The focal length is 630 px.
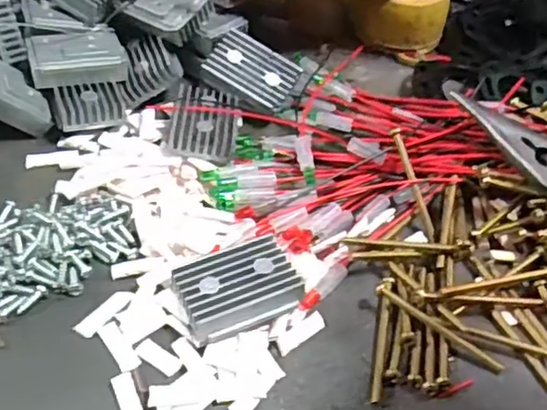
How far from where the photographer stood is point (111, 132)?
12.28 inches

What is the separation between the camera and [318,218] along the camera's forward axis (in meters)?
0.279

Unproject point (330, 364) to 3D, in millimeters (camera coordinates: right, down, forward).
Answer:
(22, 62, 244)

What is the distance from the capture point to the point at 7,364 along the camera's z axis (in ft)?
0.767

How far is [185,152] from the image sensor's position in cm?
29.5

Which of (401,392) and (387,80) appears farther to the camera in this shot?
(387,80)

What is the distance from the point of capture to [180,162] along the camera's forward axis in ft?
0.963

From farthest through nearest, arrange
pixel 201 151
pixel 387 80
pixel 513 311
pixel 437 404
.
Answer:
pixel 387 80
pixel 201 151
pixel 513 311
pixel 437 404

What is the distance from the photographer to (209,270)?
0.245 metres

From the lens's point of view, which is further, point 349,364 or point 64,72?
point 64,72

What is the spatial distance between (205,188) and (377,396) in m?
0.120

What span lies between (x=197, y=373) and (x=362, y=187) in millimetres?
117

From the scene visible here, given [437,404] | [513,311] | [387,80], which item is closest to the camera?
[437,404]

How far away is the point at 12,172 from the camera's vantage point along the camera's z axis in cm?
29.2

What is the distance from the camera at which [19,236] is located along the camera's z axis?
262 mm

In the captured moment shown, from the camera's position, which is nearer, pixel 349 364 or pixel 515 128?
pixel 349 364

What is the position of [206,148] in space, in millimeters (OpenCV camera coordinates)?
(-31, -26, 297)

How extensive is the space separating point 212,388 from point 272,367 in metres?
0.024

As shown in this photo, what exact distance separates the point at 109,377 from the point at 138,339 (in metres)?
0.018

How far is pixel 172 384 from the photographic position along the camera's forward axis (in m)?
0.229

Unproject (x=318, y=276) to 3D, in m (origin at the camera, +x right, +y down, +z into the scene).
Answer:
(0.019, 0.030, 0.266)

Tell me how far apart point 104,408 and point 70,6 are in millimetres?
211

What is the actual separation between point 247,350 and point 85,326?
0.063 metres
